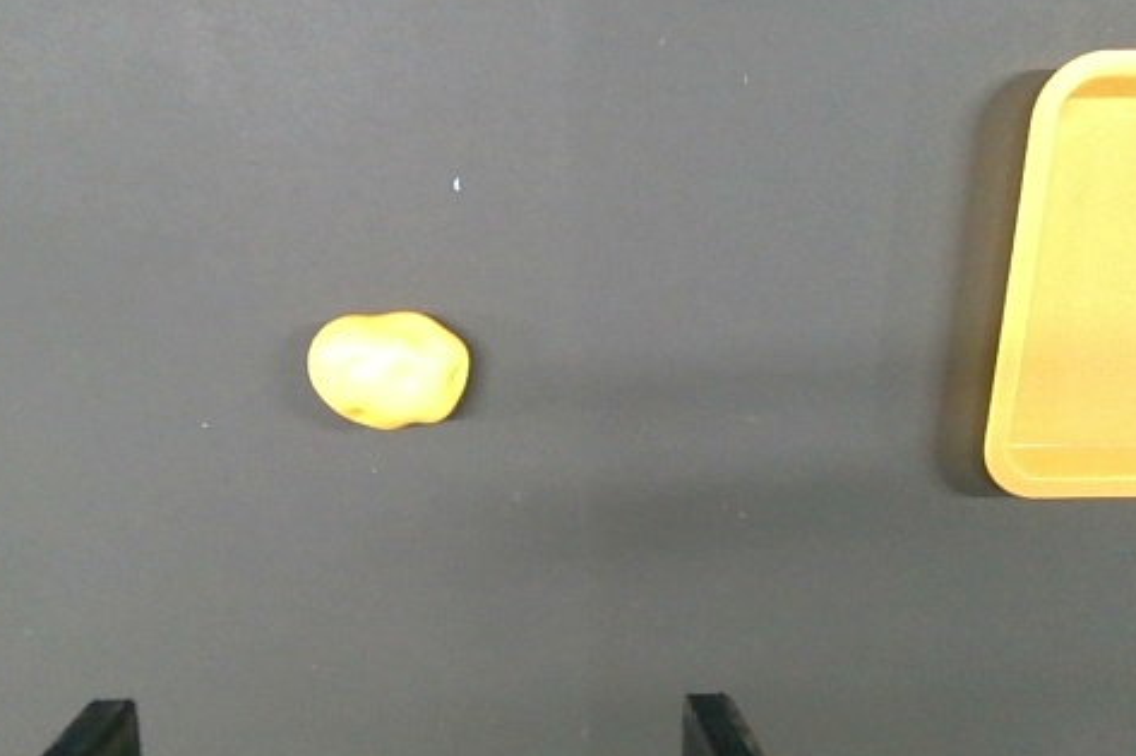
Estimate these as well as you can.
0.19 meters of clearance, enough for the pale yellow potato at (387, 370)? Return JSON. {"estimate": true}
